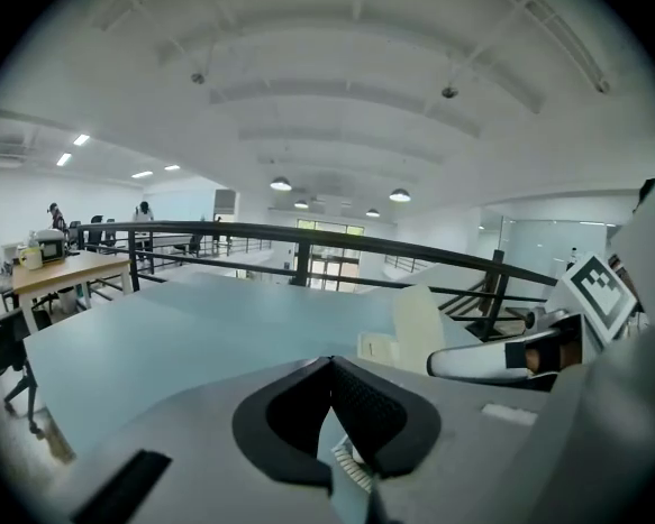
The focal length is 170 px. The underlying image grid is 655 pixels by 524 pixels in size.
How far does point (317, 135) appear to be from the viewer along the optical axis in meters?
4.164

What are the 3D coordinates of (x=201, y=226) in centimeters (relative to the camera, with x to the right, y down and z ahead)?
(-77.7, -22.8, 91.0)

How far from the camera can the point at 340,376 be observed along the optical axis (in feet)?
0.297

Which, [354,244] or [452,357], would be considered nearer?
[452,357]

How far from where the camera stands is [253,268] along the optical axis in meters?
1.002

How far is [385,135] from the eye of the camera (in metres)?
3.753

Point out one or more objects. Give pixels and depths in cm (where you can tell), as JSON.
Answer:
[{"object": "black railing", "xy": [302, 264], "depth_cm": 90.9}, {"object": "handset", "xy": [417, 315]}]

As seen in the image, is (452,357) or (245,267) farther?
(245,267)

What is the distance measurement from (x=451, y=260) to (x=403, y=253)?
1.052 ft

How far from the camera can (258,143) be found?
4483mm

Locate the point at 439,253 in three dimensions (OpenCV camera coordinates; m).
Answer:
(0.668, -0.059, 0.895)

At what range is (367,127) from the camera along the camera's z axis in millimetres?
3621

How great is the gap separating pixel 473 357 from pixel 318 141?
5646 millimetres

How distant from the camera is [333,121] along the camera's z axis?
3607 mm

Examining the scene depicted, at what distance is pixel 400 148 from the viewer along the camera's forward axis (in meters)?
4.117

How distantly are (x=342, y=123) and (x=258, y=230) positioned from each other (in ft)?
14.454

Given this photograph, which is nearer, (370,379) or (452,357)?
(370,379)

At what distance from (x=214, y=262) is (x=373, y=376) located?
1170 millimetres
